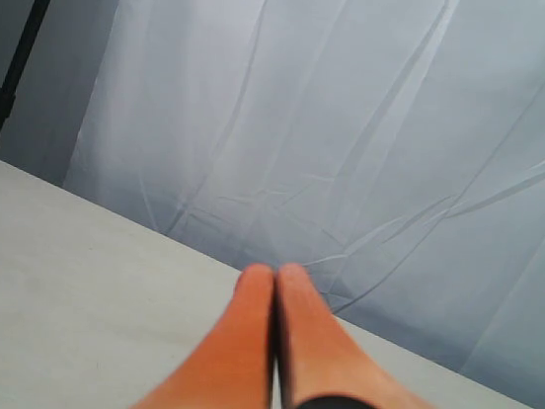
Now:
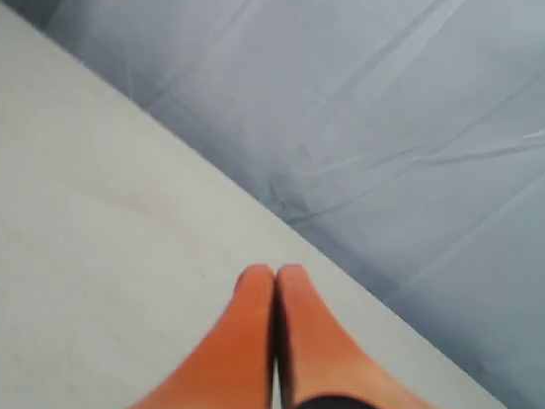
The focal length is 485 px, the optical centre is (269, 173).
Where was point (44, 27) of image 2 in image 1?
[61, 183]
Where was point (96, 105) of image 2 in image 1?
[118, 243]
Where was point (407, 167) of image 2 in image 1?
[435, 226]
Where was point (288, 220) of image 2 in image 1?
[333, 308]
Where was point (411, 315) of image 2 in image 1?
[491, 381]
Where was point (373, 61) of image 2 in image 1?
[370, 134]
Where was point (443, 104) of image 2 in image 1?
[451, 156]
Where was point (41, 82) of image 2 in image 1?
[64, 236]
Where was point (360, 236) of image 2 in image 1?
[411, 308]
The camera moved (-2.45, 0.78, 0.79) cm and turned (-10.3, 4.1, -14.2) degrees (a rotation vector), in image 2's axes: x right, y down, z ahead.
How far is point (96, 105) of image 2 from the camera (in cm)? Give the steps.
In image 1: (118, 243)
Lens distortion: small
Corrected for the turn = (118, 243) rotated by (10.3, -4.1, 14.2) degrees = (78, 112)
Disparity in x = 78 − 96 = -18 px
Pixels from centre = 78 − 269 = -191 px
Depth = (focal length × move right − pixels from centre × move ahead) ÷ disparity = (485 × (-2.45) − (-191) × 0.79) ÷ (-18) = (-1188.25 − (-150.89)) ÷ (-18) = -1037.36 ÷ (-18) = 57.6 cm
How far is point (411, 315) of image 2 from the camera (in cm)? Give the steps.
In image 1: (491, 381)
Lens distortion: small
Corrected for the turn = (491, 381) rotated by (10.3, -4.1, 14.2) degrees = (396, 320)
Disparity in x = 396 − 411 = -15 px
Pixels from centre = 396 − 269 = 127 px
Depth = (focal length × move right − pixels from centre × move ahead) ÷ disparity = (485 × (-2.45) − 127 × 0.79) ÷ (-15) = (-1188.25 − 100.33) ÷ (-15) = -1288.58 ÷ (-15) = 85.9 cm
